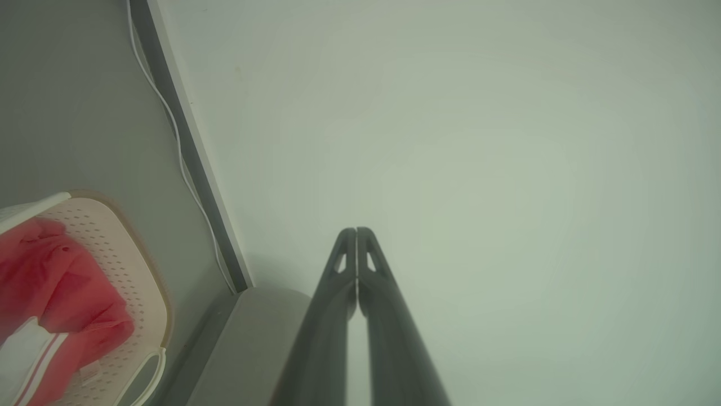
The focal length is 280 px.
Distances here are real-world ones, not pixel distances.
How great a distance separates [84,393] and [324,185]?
0.606 m

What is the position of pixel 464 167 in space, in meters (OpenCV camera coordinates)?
(0.265, -0.123, 0.709)

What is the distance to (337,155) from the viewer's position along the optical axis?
71.7 centimetres

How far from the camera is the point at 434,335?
103.8 centimetres

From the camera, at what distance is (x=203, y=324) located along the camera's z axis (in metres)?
0.766

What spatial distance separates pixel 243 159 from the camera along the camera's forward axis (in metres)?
0.739

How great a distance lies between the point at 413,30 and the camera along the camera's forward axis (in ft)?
1.857

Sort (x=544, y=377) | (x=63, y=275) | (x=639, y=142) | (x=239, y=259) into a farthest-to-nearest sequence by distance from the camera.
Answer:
(x=544, y=377) → (x=239, y=259) → (x=639, y=142) → (x=63, y=275)

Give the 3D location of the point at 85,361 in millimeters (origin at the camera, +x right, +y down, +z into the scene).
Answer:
(-430, 227, 392)

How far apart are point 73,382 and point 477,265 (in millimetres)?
938

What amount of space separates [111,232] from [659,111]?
1128 millimetres

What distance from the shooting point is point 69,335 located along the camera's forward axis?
0.342 metres

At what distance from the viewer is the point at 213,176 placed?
0.762m

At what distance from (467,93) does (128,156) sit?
2.467 feet

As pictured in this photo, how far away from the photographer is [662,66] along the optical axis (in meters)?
0.560

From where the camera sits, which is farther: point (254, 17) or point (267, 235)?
point (267, 235)

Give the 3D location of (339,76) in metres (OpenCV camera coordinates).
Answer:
(-0.053, -0.315, 0.621)

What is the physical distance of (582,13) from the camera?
1.734 ft

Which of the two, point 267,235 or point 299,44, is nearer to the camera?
point 299,44

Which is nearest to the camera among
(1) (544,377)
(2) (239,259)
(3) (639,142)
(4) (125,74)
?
(4) (125,74)

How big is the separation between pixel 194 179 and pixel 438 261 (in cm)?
76.5

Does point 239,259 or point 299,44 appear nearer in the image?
point 299,44

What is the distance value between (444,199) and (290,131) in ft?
1.473
